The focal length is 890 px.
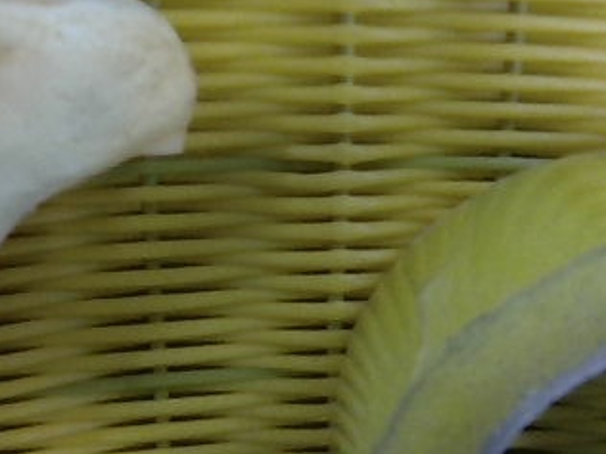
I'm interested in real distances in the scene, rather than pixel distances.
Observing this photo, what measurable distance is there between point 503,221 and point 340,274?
0.135 ft

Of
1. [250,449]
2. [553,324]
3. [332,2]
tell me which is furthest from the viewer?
[250,449]

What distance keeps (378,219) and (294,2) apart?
44 millimetres

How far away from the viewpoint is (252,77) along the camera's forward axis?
16.2cm

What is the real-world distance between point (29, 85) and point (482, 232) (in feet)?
0.24

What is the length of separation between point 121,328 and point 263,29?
6.3 centimetres

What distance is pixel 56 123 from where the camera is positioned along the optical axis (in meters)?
0.13

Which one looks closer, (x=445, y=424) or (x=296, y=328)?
(x=445, y=424)

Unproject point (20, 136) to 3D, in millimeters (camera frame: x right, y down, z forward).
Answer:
(-41, -13, 129)

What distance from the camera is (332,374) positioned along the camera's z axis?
17.9 centimetres

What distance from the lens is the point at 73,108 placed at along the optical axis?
5.15 inches

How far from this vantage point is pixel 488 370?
12.2 cm

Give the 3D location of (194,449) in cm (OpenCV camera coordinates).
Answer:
(-2.2, 4.5, 18.1)

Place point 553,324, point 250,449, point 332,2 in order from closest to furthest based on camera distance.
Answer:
point 553,324 < point 332,2 < point 250,449

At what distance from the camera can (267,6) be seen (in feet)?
0.52

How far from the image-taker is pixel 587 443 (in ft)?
0.61

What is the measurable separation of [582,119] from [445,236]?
0.127 ft

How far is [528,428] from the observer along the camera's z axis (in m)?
0.19

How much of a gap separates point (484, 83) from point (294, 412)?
75mm

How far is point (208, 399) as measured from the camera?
179 millimetres

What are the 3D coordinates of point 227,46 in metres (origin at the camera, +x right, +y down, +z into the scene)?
(-0.014, -0.033, 0.160)

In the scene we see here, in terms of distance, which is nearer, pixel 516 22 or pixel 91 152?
pixel 91 152

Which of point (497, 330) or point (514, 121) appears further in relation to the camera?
point (514, 121)
